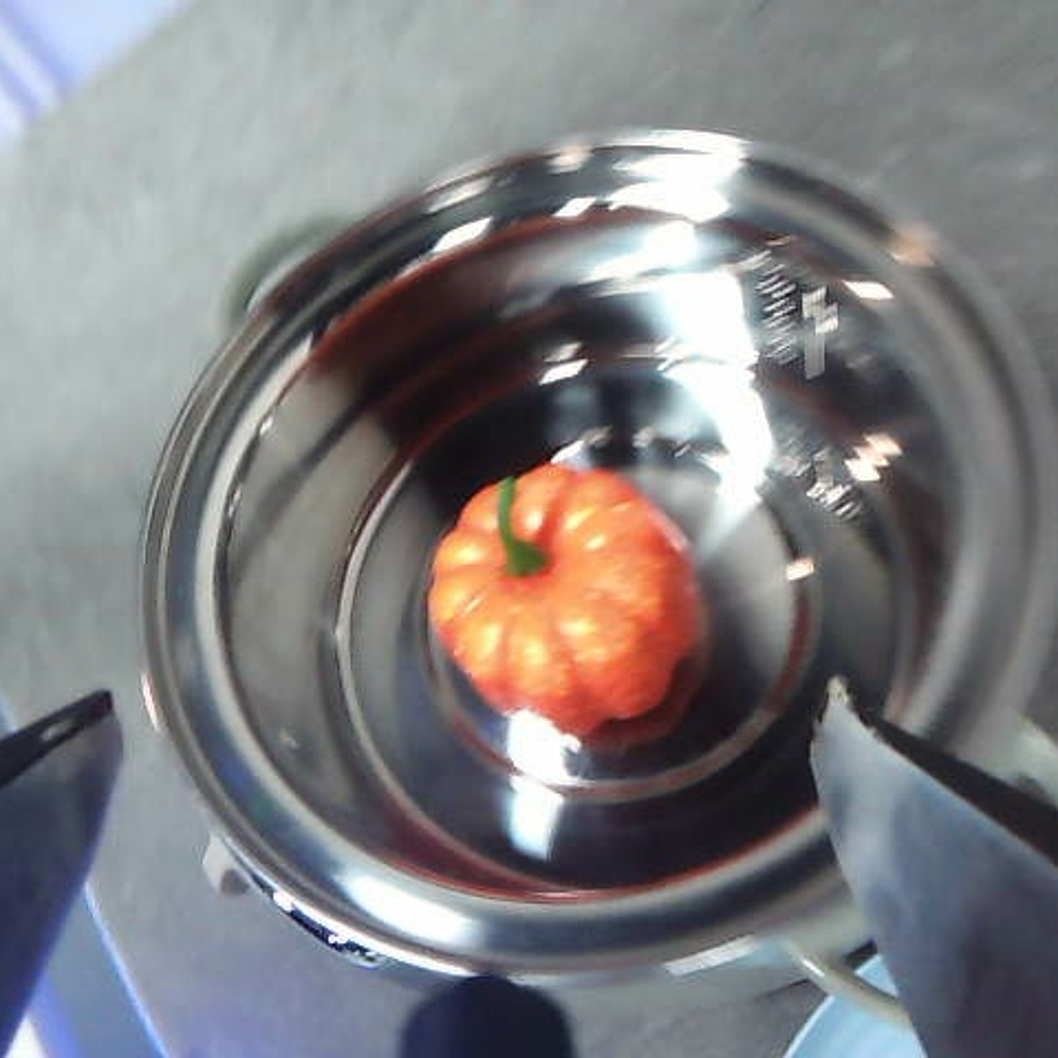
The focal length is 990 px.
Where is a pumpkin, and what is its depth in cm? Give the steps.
Position in the image: (565, 594)
Endpoints: (469, 502), (667, 700)
Size in pixels = √((667 - 469)² + (700 - 502)²) = 280 px
Real size ≈ 8.1 cm
Distance = focal length · real size / size in pixels = 990 · 8.1 / 280 = 28.6 cm
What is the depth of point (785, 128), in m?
0.458
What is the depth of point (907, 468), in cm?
27.7
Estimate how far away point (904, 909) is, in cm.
9.6
